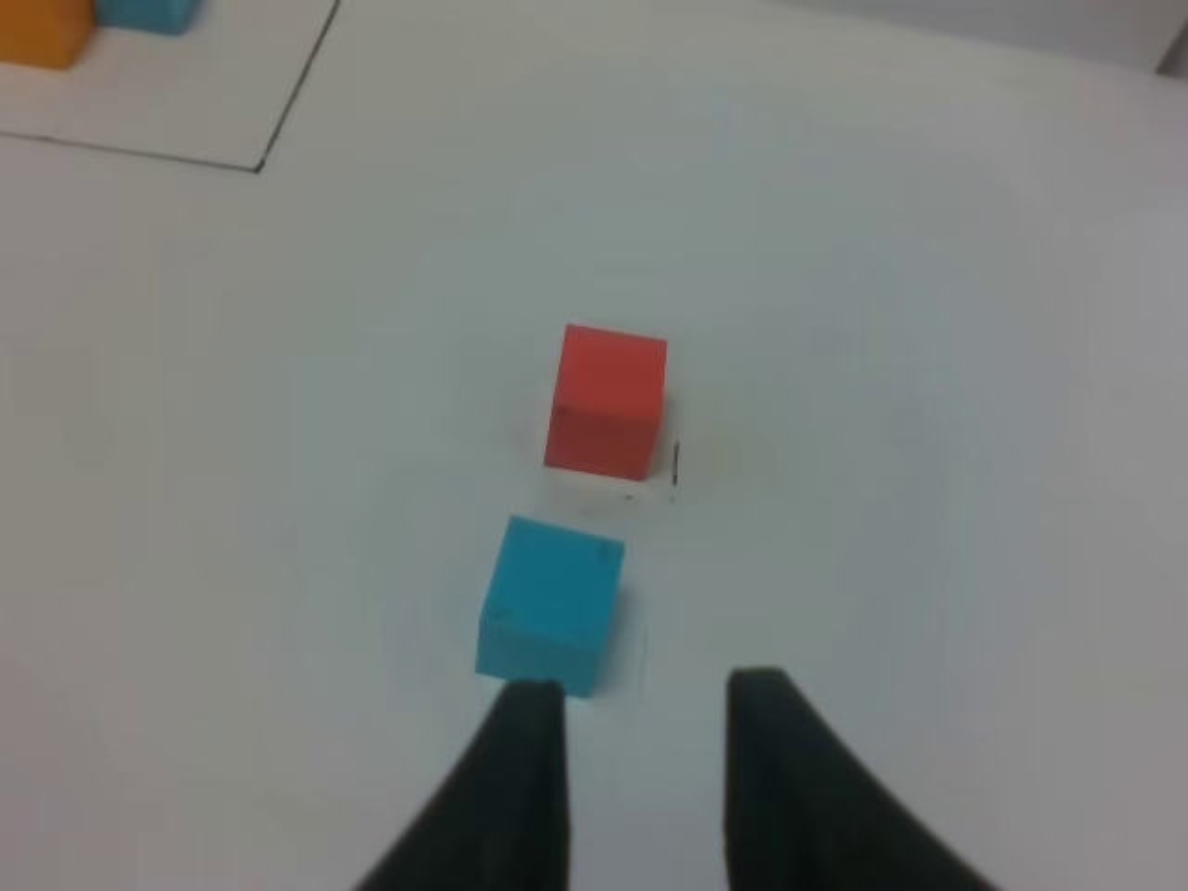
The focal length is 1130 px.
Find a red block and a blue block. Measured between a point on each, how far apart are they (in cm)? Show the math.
Red block: pixel (607, 398), depth ≈ 40.7 cm
Blue block: pixel (554, 583), depth ≈ 36.3 cm
Gap across the image ≈ 6.4 cm
Depth gap = 40.7 - 36.3 = 4.4 cm
Distance = √(gap across the image² + depth gap²) = √(6.4² + 4.4²) = 7.8 cm
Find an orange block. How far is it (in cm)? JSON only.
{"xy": [43, 32], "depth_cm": 52.2}
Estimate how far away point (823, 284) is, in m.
0.52
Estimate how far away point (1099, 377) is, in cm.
50.6
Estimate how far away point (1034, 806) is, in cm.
10.4
